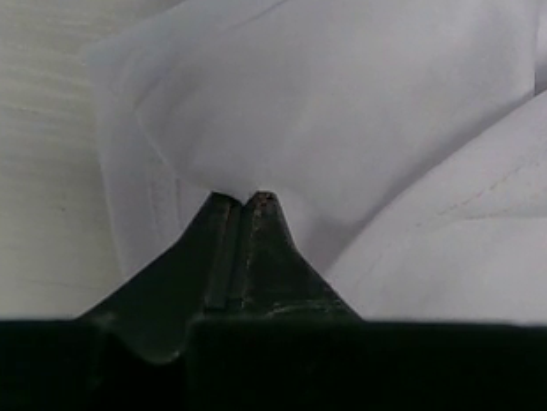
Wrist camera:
How much distance separates the camera from the white cloth at x=320, y=76? Reply in plain English.
The camera is 16.2 cm from the white cloth at x=320, y=76.
what depth is the spot at x=359, y=191 at
Reply in plain English.
That's 16.6 cm.
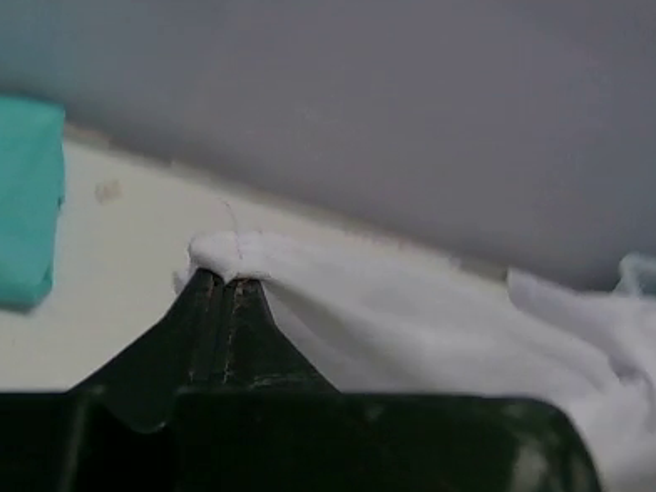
How much distance separates the camera from the spot at x=588, y=251? Reply in plain English.
The camera is 88.6 cm from the spot at x=588, y=251.
what depth is the spot at x=549, y=261 at
Reply in plain English.
That's 90.1 cm.
